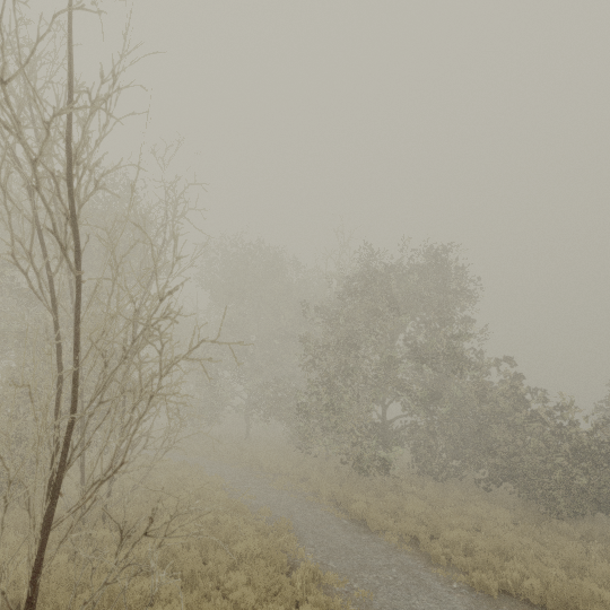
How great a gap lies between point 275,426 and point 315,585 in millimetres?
28986

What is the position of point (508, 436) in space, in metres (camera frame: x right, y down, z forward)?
(8.53, 5.55, 15.89)

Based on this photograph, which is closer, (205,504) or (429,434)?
(205,504)

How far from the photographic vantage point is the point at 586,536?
1240 centimetres

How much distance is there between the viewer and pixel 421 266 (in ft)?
60.2

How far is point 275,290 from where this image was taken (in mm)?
27112

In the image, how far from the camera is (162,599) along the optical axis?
7.17 metres

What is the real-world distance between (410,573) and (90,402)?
9.35m

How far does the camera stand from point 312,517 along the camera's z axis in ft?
42.9

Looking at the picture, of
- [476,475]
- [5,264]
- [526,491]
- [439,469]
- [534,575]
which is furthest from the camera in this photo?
[476,475]

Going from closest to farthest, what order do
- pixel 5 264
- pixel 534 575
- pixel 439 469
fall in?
pixel 534 575 < pixel 5 264 < pixel 439 469

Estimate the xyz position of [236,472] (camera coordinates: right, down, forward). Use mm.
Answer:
(-3658, 8828, 19044)

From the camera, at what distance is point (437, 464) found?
19.0 metres

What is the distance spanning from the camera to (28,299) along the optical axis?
12.9 meters

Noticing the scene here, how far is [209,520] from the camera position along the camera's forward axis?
1070 cm

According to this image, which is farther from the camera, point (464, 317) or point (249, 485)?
point (464, 317)

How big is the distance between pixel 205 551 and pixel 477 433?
13412mm

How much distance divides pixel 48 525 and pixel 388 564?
9049mm

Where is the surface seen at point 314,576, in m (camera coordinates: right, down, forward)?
(0.19, 6.36, 8.64)

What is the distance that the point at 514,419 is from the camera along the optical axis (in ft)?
52.0

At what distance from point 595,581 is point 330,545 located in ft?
21.2

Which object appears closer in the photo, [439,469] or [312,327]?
[439,469]

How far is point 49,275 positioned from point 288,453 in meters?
19.8
